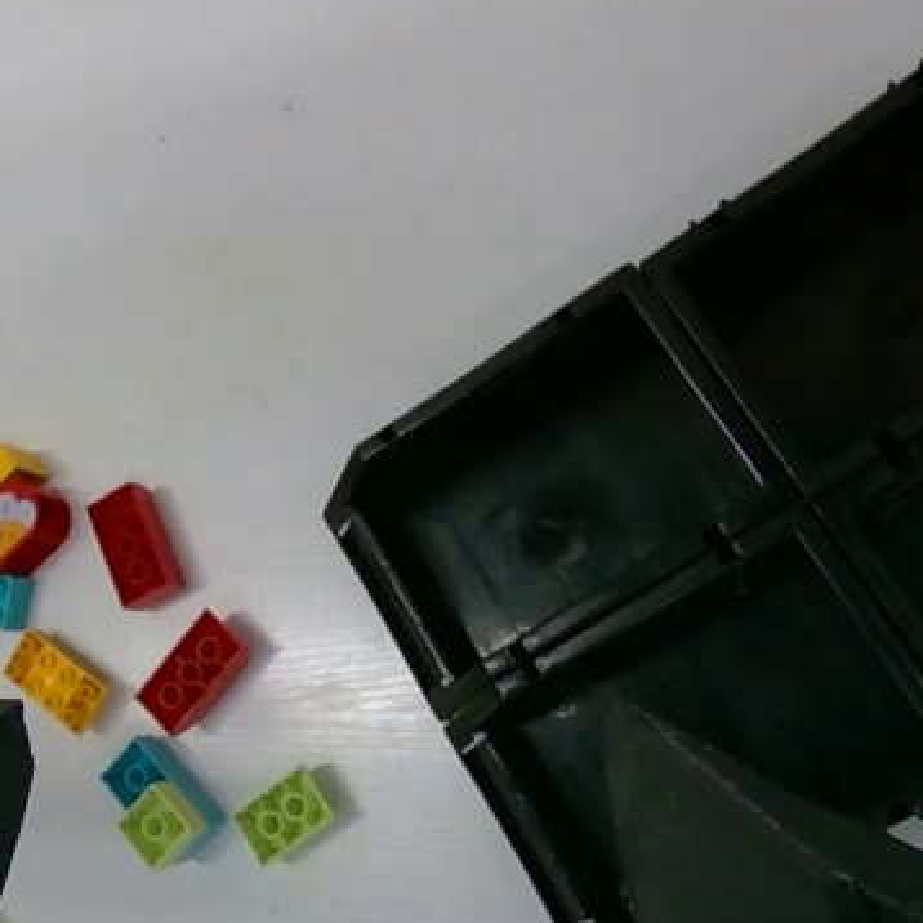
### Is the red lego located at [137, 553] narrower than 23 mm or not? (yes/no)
no

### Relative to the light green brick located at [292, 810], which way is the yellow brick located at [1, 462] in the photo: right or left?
left

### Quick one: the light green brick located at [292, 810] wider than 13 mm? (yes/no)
yes

